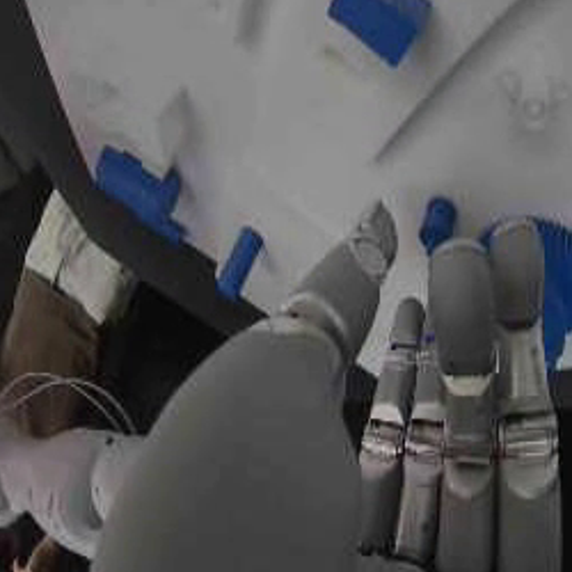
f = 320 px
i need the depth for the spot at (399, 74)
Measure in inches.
Maybe 3.6in.
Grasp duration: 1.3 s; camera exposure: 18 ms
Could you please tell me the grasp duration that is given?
The grasp duration given is 1.3 s.
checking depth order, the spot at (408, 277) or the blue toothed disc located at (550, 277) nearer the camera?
The blue toothed disc located at (550, 277) is nearer the lens.
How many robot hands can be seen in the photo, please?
One hand
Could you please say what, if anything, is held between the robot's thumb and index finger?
Nothing is held between the thumb and index finger.
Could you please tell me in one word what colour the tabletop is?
White
